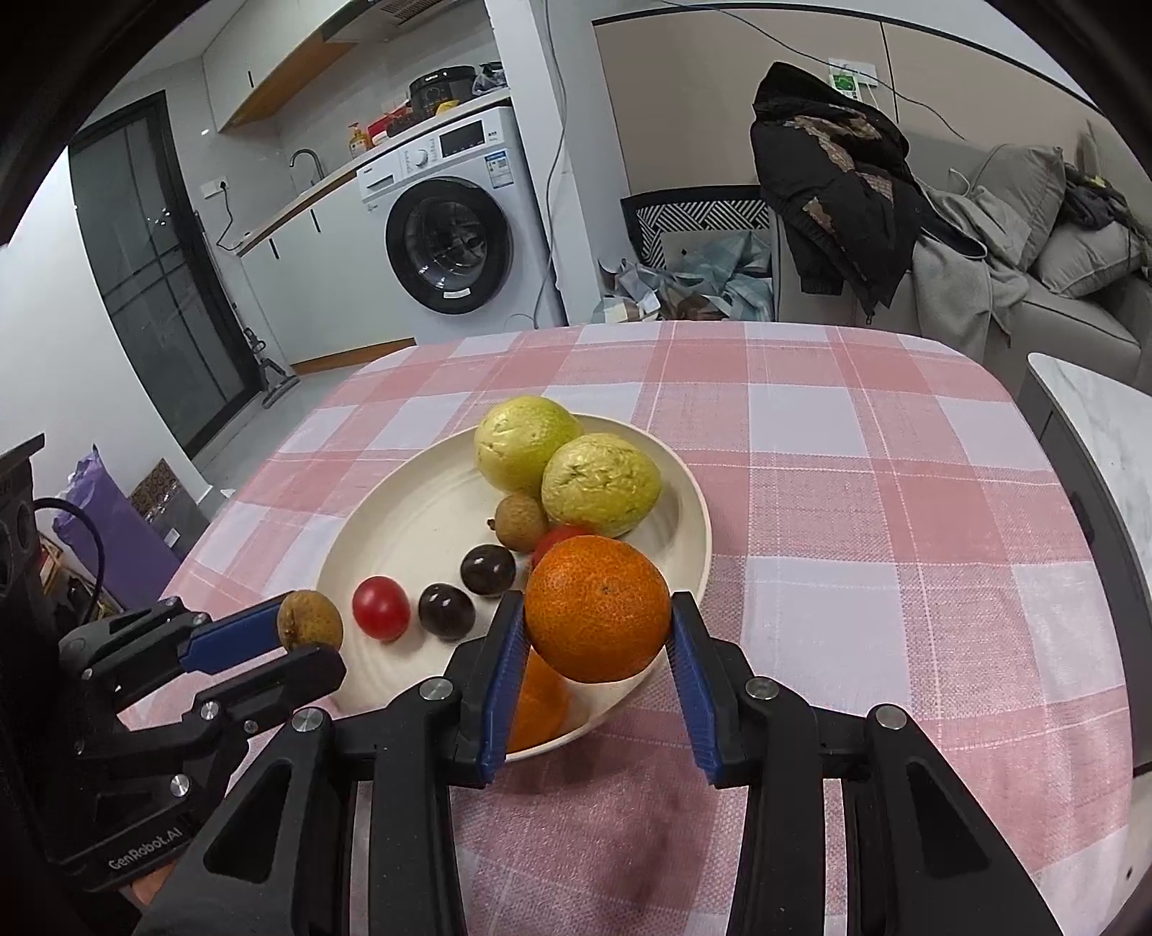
Q1. For my lab report, what is the width of the orange seen at (597,605)? A rough figure will do.
A1. Measured across, the orange seen at (597,605) comes to 37 millimeters.

Q2. The cream plate seen at (414,531) is how far from the camera? A rough figure will do.
A2. From the lens, the cream plate seen at (414,531) is about 242 millimeters away.

